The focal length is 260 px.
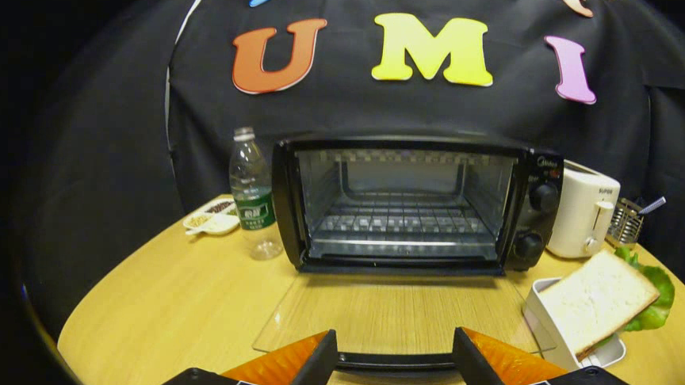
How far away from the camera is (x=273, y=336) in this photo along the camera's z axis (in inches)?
8.48

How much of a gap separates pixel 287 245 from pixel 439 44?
691mm

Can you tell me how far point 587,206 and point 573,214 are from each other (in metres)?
0.03

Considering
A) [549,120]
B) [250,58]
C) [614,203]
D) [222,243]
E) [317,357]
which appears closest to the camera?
[317,357]

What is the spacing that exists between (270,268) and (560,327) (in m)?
0.36

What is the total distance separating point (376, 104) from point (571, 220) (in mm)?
549

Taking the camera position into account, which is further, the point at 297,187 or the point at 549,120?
the point at 549,120

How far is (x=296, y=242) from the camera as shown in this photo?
299mm

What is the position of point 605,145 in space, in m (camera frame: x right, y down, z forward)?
(0.784, -0.222, 0.454)

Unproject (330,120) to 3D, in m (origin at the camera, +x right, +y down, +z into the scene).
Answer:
(-0.041, -0.225, 0.669)

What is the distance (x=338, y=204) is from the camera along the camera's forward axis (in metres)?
0.42

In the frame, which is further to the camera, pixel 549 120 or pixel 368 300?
pixel 549 120

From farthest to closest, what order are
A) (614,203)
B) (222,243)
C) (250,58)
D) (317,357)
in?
(250,58)
(222,243)
(614,203)
(317,357)

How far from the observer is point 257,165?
0.34 meters

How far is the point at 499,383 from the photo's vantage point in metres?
0.06

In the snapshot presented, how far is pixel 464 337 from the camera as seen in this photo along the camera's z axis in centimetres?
10.4

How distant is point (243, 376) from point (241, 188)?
287 mm

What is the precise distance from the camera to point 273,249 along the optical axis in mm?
371

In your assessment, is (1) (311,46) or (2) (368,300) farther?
(1) (311,46)

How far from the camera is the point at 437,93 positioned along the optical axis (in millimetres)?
600

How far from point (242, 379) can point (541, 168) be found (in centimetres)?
30.6

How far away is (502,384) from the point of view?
0.06 meters

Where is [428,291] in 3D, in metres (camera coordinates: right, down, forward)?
(0.097, 0.130, 0.261)
